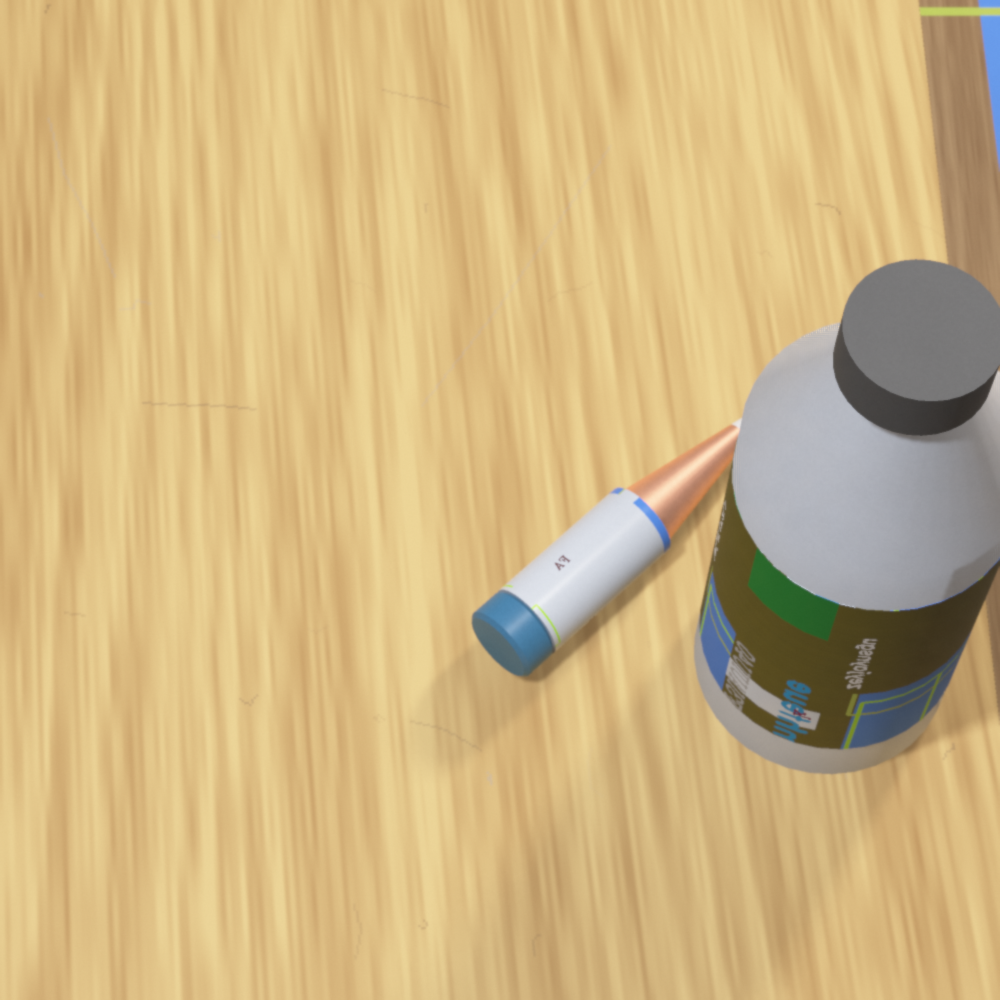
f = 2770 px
[INFO] the spot at (927, 685) z-depth: 589 millimeters
[INFO] the marker @ (597, 558)/the bottle @ (858, 525) farther from lens: The marker
[INFO] the spot at (359, 674) depth from viewpoint: 629 millimeters
[INFO] the spot at (918, 443) distance to camera: 513 millimeters
